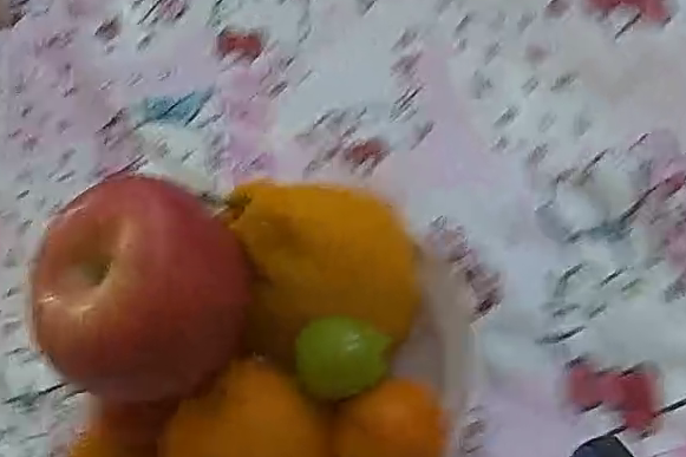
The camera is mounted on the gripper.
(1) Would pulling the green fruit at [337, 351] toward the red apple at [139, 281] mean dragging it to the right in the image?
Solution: no
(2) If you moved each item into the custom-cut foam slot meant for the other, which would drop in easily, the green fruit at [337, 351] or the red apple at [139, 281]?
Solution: the green fruit
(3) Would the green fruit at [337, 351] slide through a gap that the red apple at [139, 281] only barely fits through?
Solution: yes
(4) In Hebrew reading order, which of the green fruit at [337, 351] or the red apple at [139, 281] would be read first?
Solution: the green fruit
